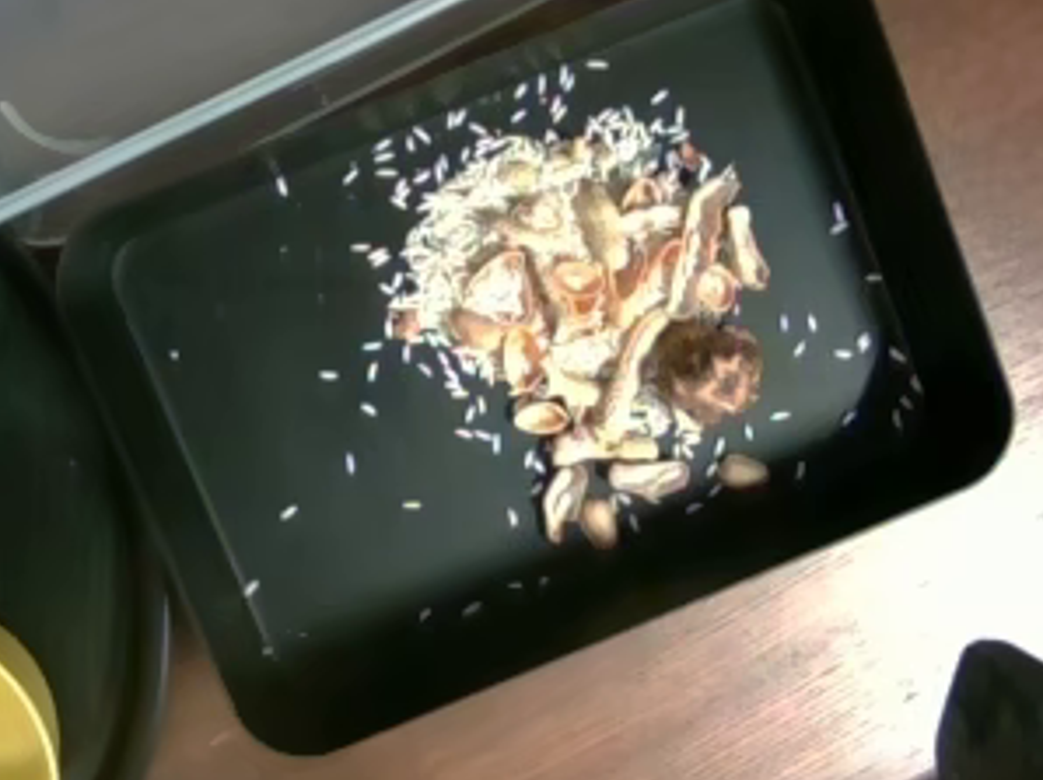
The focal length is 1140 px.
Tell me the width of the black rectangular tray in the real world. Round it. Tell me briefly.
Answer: 19 cm or so.
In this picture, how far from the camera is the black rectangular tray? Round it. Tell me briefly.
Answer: Looks like 40 cm.
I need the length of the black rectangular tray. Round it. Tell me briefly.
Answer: Around 28 cm long.
